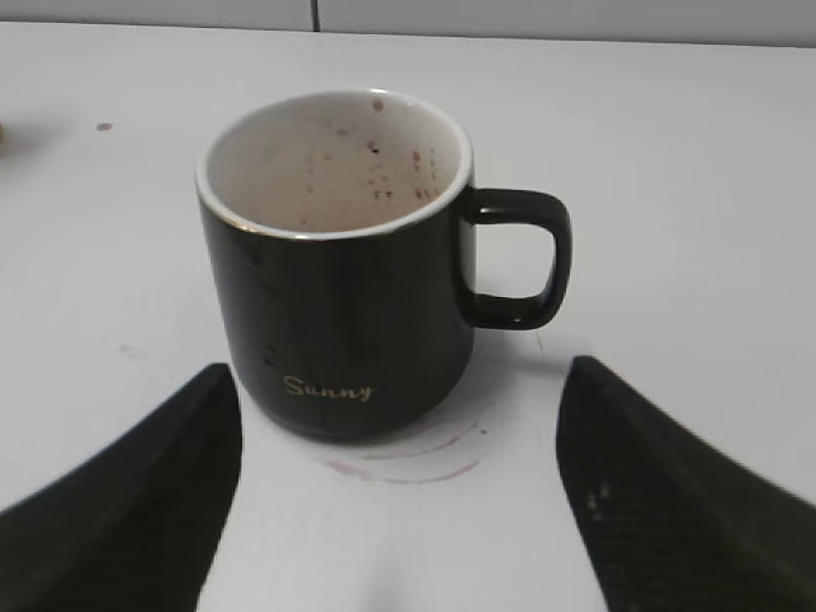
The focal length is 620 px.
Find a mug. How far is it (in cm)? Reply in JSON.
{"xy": [338, 279], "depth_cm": 16.2}
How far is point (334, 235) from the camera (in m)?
0.155
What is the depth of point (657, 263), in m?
0.278
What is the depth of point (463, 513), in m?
0.195
